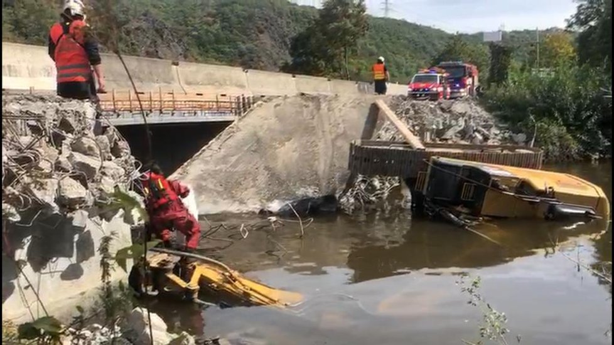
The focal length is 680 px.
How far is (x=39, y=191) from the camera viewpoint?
6391mm

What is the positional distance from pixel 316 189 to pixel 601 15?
21458mm

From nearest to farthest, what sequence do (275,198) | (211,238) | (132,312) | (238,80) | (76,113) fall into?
(132,312) < (76,113) < (211,238) < (275,198) < (238,80)

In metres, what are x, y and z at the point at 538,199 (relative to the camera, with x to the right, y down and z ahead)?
(5.01, 0.59, 14.73)

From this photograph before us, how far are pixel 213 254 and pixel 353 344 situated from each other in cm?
480

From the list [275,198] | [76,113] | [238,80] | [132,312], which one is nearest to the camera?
[132,312]

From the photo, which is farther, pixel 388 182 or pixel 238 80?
pixel 238 80

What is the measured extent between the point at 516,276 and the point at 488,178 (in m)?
3.80

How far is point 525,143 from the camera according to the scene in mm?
27344

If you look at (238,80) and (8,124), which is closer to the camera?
(8,124)

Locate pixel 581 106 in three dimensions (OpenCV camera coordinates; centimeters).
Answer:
(1205, -291, 2984)

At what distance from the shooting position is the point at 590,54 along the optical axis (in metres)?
33.4

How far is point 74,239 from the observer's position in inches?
276

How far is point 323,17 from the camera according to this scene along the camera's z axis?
44.8 metres

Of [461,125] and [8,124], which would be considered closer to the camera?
[8,124]

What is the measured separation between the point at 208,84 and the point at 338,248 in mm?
10628

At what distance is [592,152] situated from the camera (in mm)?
29000

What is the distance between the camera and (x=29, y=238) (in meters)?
6.49

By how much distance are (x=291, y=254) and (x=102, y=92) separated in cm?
550

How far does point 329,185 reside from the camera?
1733 cm

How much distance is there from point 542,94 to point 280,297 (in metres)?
24.3

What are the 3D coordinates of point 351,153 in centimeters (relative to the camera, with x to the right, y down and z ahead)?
(107, -45, 1639)

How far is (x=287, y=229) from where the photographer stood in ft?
47.4
